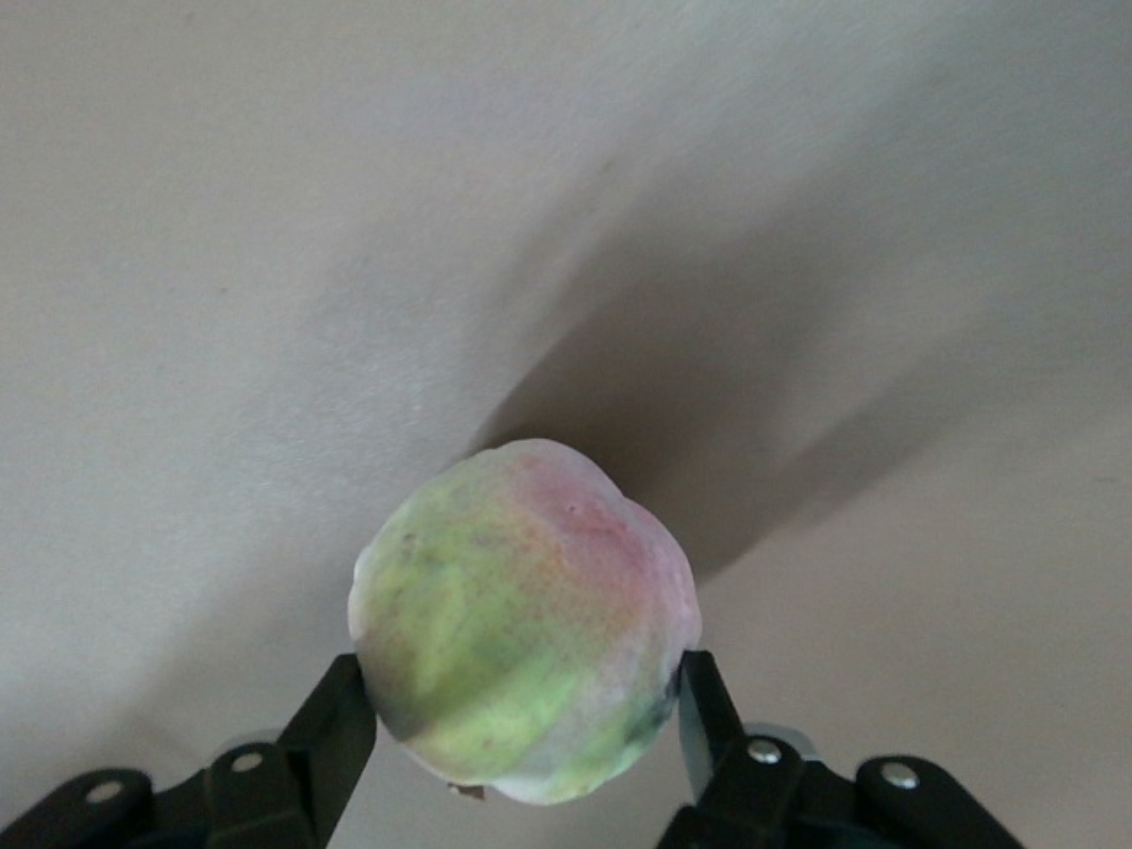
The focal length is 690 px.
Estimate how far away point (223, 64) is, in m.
0.161
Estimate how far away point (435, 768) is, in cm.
13.5
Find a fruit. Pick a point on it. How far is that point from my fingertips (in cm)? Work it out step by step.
Where the fingertips would meet: pixel (525, 676), depth ≈ 16.4 cm
Fruit: pixel (524, 614), depth ≈ 13.2 cm
Forward = object depth − fingertip depth = 13.2 − 16.4 = -3.2 cm
Right of the fingertips ≈ 0.2 cm
Down from the fingertips ≈ -2.4 cm
Total distance = √(forward² + right² + down²) = √((-3.2)² + 0.2² + (-2.4)²) = 4.0 cm
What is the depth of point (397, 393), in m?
0.189
